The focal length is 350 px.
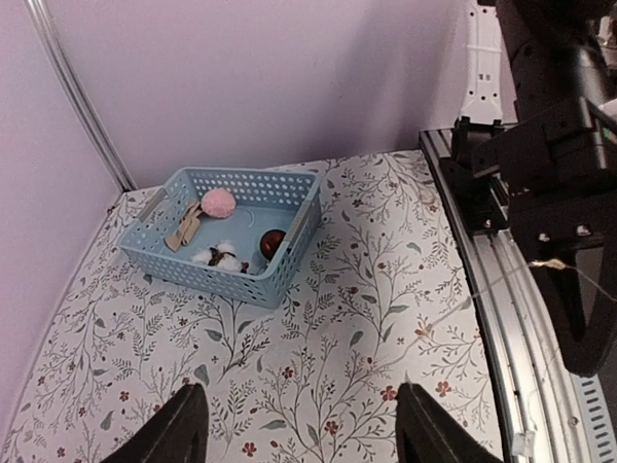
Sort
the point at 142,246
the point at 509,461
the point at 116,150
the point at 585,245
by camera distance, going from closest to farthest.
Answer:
the point at 585,245
the point at 509,461
the point at 142,246
the point at 116,150

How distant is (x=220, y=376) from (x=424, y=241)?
0.34 meters

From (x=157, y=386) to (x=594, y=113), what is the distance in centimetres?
50.9

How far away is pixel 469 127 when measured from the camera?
1.450 ft

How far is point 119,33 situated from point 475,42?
65.0 cm

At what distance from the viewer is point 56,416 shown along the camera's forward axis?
0.39 meters

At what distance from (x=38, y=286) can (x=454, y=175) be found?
2.620ft

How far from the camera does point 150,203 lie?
0.58 metres

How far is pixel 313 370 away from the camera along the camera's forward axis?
400mm

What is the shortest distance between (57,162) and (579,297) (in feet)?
2.71

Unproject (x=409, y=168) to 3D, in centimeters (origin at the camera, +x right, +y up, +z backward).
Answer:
(19.2, 11.9, -63.8)

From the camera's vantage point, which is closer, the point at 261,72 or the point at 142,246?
the point at 142,246

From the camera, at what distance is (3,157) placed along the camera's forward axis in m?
0.46

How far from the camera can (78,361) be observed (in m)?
0.45

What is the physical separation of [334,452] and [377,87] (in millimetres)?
626

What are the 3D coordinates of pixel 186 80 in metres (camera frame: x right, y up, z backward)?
(-0.250, 0.310, -0.647)

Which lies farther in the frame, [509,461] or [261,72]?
[261,72]

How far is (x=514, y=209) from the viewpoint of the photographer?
14.6cm

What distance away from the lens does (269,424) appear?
35.9 centimetres

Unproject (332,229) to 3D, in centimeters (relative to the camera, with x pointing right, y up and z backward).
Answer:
(3.9, 0.2, -56.2)

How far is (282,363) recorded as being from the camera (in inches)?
16.30

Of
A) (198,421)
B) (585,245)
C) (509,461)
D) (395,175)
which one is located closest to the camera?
(198,421)

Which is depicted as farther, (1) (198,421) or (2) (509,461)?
(2) (509,461)
